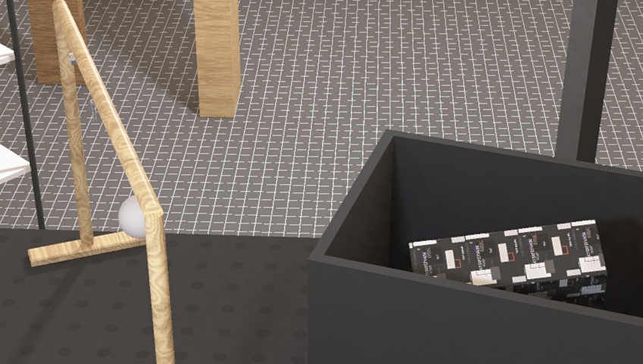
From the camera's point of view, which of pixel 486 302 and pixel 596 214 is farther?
pixel 596 214

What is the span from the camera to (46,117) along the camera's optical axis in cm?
393.1

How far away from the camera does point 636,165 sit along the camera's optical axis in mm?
3683

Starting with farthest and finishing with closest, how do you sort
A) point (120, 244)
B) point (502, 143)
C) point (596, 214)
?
point (502, 143)
point (120, 244)
point (596, 214)

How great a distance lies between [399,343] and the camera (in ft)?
4.24

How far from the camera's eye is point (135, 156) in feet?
3.80

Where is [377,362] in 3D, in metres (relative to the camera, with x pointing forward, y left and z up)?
(1.315, -0.062, -0.196)

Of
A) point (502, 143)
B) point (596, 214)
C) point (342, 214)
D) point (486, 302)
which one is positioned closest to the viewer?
point (486, 302)

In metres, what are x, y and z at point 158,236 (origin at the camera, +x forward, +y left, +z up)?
(1.091, 0.148, -0.049)

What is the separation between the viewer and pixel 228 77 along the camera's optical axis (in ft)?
12.63

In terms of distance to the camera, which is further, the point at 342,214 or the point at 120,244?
the point at 120,244

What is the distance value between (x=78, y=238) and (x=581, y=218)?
70.0 cm

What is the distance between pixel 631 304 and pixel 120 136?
0.70 metres

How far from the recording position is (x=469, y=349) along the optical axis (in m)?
1.26

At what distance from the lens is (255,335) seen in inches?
59.75

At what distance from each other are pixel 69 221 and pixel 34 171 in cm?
39.1

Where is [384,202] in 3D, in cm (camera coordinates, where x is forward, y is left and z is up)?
(152.0, -8.0, -2.6)

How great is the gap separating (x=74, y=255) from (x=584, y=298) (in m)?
0.70

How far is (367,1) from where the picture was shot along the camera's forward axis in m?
4.75

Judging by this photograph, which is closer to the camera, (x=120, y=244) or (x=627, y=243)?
(x=627, y=243)

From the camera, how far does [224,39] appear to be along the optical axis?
378.0 centimetres

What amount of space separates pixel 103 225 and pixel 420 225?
197.8 cm

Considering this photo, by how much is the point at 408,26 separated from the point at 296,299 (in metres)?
3.08
